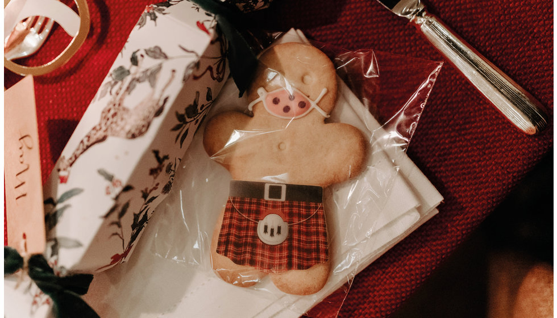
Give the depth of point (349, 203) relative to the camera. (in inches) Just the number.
8.5

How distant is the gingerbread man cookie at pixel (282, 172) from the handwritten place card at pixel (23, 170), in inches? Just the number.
4.8

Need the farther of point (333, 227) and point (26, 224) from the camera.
point (333, 227)

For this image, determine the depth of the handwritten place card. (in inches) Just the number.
7.0

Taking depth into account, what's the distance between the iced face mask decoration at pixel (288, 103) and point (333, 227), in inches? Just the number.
2.8

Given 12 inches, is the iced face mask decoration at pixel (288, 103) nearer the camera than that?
Yes

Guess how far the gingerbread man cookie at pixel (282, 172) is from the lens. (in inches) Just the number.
8.1

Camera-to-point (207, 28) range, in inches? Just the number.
7.3

